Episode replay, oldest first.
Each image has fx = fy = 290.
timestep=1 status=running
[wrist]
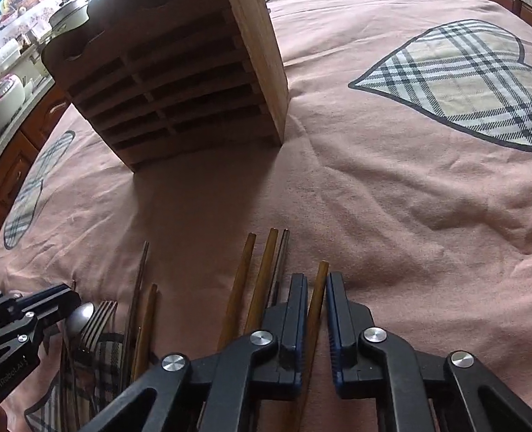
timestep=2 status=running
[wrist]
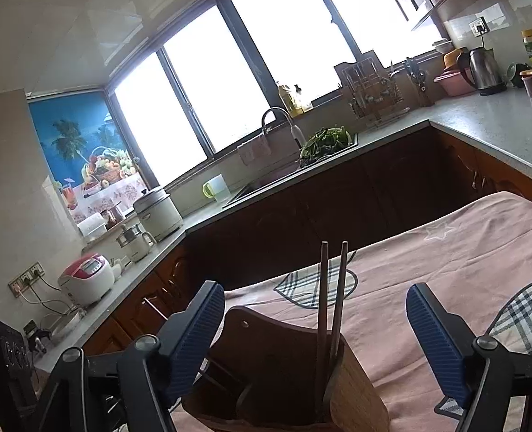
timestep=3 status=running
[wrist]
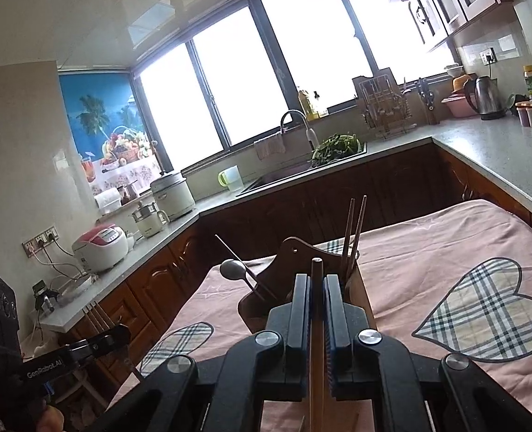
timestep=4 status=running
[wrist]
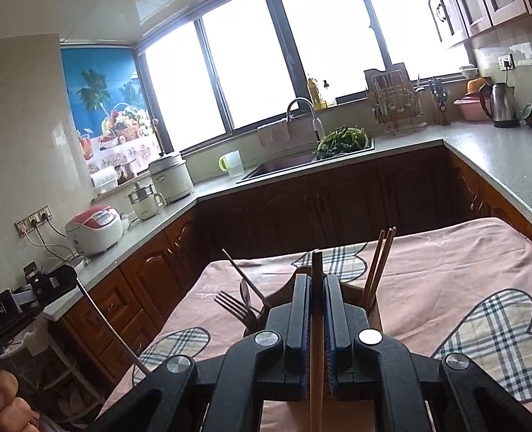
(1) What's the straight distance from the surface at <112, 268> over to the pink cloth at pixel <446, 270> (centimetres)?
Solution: 123 cm
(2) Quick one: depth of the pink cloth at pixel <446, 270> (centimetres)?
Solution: 45 cm
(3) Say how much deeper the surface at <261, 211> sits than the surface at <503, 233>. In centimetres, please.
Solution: 117 cm
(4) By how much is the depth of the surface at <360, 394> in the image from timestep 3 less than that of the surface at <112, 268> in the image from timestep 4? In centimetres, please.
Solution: 106 cm
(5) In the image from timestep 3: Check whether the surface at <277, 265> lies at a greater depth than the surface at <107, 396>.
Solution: no
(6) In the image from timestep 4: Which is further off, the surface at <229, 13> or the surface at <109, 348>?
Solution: the surface at <229, 13>
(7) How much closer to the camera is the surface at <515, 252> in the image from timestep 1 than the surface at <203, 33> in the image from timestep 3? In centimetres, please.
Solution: 201 cm
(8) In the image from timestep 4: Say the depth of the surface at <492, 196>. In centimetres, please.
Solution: 64 cm
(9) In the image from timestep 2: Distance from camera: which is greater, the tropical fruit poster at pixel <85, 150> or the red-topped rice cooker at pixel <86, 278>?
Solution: the tropical fruit poster
